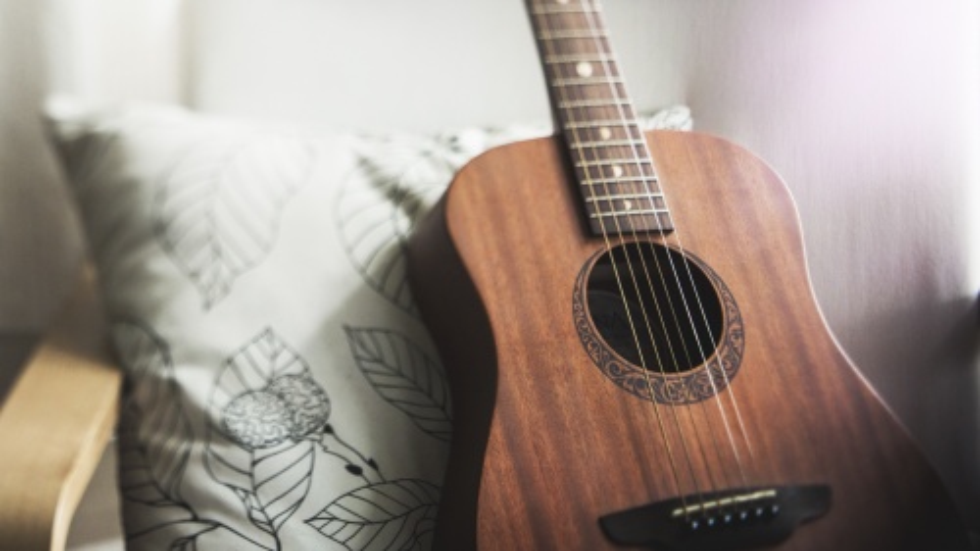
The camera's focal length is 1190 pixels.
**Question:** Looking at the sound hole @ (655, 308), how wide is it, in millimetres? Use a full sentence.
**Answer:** To grasp the sound hole @ (655, 308), the gripper must open about 89 mm.

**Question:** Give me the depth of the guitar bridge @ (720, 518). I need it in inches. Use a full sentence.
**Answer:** The guitar bridge @ (720, 518) has a depth from the camera of 31.0 in.

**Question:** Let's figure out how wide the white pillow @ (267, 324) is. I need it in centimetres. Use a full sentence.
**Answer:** The width across the white pillow @ (267, 324) works out to 45.9 cm.

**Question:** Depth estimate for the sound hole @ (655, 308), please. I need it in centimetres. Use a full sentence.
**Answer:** The camera is separated from the sound hole @ (655, 308) by 91.3 cm.

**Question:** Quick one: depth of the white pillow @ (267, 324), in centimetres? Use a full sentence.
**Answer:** The z-distance from the camera to the white pillow @ (267, 324) is 88.7 cm.

